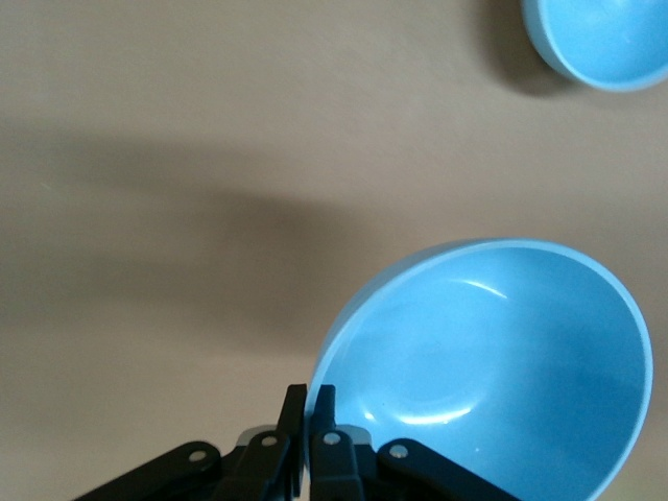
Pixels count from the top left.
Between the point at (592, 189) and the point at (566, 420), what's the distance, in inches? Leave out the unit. 10.0
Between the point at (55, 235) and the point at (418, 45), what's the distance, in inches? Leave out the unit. 12.0
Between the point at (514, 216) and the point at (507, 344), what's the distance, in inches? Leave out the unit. 7.8
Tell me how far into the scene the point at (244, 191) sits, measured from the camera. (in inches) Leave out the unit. 12.3
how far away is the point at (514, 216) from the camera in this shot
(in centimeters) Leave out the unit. 35.0
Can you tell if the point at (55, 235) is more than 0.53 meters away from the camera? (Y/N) N.
